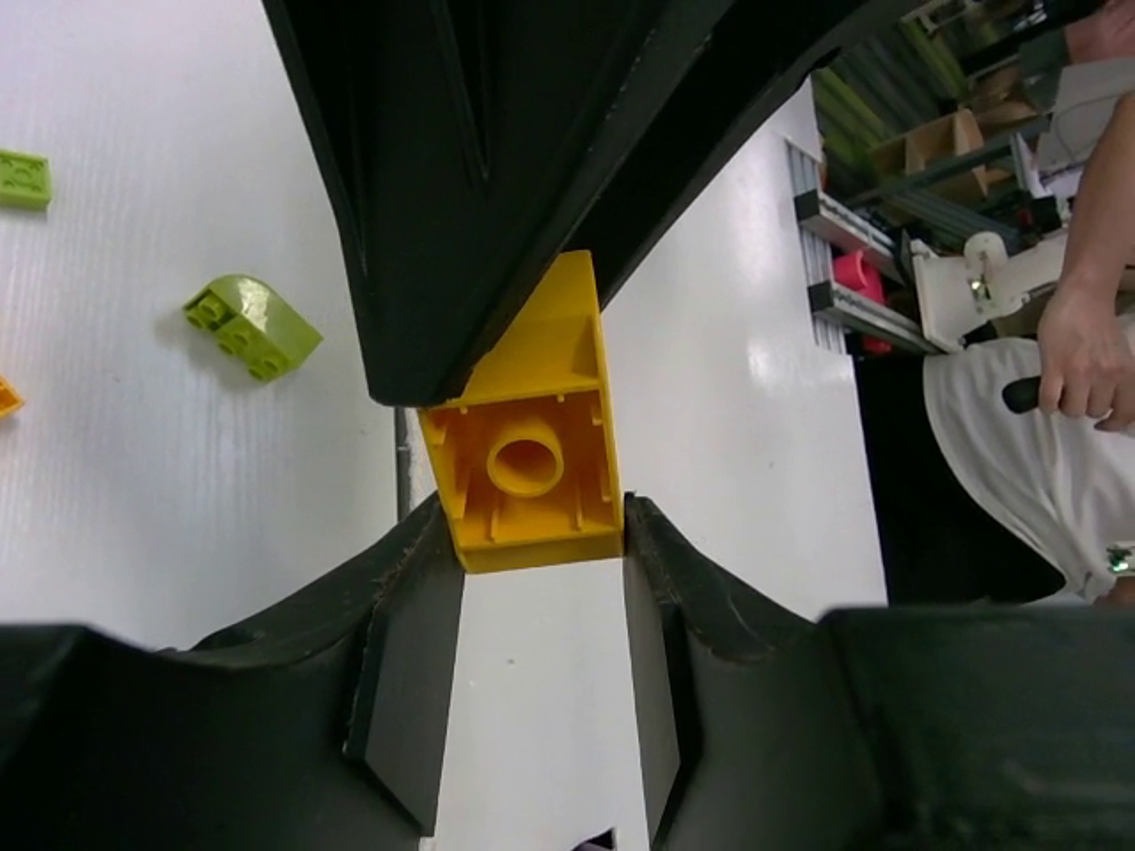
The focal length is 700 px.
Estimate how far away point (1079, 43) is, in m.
3.344
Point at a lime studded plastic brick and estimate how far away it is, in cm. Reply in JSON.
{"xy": [254, 327], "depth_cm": 28.5}
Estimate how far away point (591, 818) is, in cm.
39.7
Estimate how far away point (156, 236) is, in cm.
29.1
